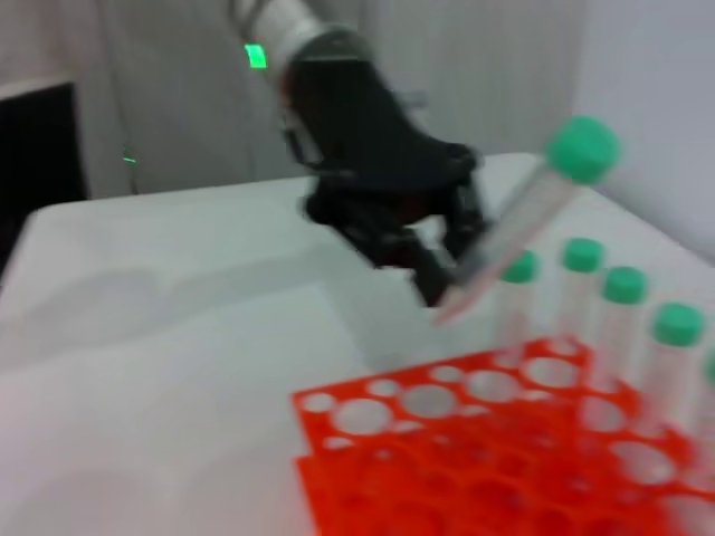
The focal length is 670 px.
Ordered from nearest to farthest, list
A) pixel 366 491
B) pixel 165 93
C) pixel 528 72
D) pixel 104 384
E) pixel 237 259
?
pixel 366 491 < pixel 104 384 < pixel 237 259 < pixel 528 72 < pixel 165 93

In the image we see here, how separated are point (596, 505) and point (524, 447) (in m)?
0.04

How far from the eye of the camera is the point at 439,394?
1.295 feet

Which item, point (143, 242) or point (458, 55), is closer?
point (143, 242)

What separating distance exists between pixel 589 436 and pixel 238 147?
1.45 meters

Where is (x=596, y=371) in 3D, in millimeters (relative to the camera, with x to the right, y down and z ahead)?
(118, 52, 347)

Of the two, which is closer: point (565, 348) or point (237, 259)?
point (565, 348)

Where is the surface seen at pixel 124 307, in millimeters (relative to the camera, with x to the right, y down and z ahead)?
(-200, 32, 567)

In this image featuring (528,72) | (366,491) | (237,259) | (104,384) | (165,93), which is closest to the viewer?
(366,491)

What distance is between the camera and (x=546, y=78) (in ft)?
2.89

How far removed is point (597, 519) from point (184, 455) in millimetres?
243

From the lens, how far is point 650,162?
2.294ft

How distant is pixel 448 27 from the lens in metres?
1.14

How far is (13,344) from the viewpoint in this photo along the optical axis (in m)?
0.52

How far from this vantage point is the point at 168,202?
2.501 ft

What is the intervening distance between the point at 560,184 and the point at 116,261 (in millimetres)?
506

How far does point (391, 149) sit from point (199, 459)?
0.22 m

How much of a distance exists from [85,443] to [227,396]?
92mm

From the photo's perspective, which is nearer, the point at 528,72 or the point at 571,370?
the point at 571,370

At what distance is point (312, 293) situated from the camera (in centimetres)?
58.8

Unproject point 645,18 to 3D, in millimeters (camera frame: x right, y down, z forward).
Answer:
(274, -246, 669)

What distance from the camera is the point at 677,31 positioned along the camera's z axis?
62.8 centimetres

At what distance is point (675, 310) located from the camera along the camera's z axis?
0.29 m
